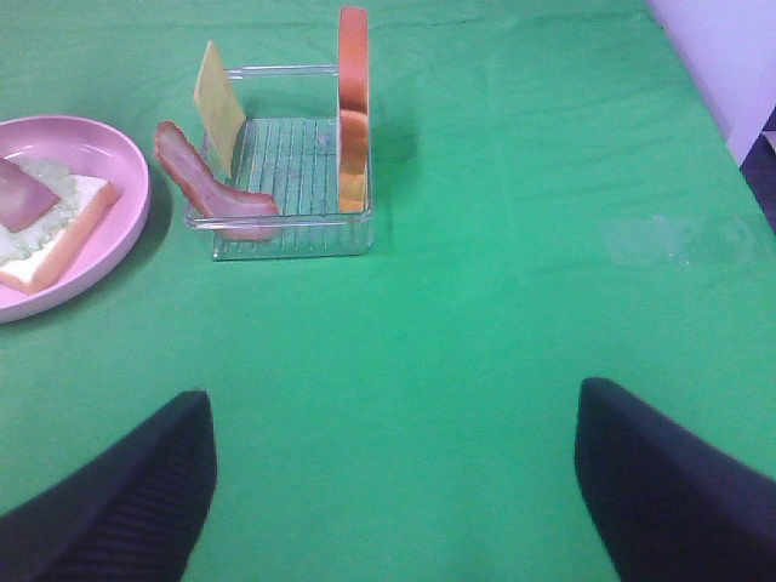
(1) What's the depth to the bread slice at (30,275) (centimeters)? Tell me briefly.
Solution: Looks like 42.2 cm.
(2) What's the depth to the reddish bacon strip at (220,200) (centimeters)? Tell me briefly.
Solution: Looks like 44.8 cm.
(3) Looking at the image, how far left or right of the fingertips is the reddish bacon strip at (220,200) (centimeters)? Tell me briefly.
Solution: 11.7 cm left, more or less.
